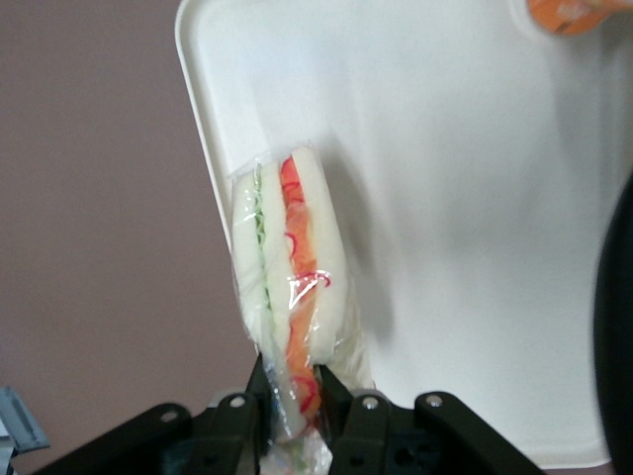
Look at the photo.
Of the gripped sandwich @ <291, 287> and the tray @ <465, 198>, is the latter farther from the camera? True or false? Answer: true
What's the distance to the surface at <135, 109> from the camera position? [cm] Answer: The surface at <135, 109> is at a depth of 26.4 centimeters.
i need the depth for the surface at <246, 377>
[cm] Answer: The depth of the surface at <246, 377> is 31.5 centimeters.
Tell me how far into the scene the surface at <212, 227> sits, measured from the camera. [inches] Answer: The distance between the lens and the surface at <212, 227> is 11.1 inches.
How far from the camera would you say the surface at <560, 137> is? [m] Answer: The z-distance from the camera to the surface at <560, 137> is 0.232 meters.
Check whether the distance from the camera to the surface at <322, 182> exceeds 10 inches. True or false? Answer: false
